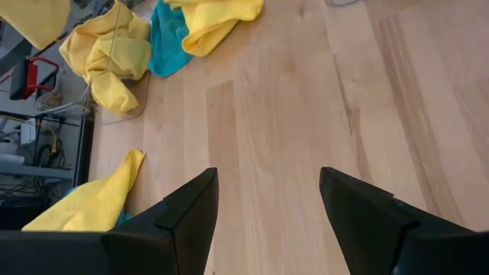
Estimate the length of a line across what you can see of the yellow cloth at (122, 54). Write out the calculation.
True size ≈ 13.6 cm
Edges: (87, 81), (147, 36)
Size in pixels = √((147 − 87)² + (81 − 36)²) = 75 px
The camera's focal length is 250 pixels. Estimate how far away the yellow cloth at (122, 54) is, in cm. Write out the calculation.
Depth = focal length × true size / size in pixels = 250 × 13.6 / 75 = 45.3 cm
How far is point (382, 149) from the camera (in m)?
0.242
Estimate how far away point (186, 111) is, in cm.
39.4
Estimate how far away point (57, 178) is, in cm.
208.9
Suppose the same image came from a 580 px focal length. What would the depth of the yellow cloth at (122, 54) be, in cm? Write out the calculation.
Depth = focal length × true size / size in pixels = 580 × 13.6 / 75 = 105.2 cm
